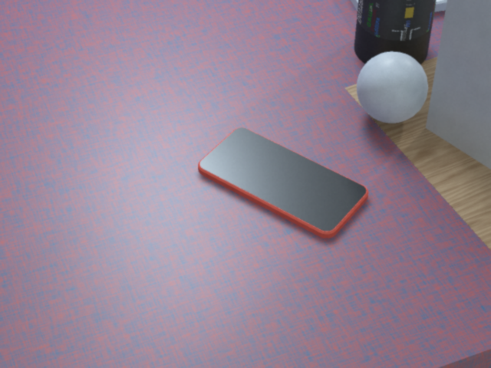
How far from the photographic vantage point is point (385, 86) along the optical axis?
95.9 cm

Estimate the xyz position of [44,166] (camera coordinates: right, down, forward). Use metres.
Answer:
(-0.183, -0.016, 0.961)

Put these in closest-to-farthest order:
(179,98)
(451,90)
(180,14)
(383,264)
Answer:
(383,264) < (451,90) < (179,98) < (180,14)

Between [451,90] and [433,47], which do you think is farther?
[433,47]

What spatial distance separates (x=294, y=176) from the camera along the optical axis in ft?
3.09

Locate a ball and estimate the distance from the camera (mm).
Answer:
(392, 87), 958 mm

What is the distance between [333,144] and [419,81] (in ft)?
0.32

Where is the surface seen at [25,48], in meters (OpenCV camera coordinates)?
(-0.226, -0.139, 1.084)

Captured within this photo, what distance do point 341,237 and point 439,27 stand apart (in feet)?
1.06

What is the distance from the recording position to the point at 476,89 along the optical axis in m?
0.92

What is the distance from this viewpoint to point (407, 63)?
0.97 m

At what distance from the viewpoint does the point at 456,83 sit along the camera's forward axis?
939 mm

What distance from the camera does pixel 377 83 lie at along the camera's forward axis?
963 millimetres

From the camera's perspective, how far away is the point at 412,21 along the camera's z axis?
101.7 cm

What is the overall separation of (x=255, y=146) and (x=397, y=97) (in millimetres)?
138

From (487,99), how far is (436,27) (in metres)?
0.21

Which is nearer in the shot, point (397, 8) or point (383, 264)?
point (383, 264)

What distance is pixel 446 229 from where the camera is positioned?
2.980 ft
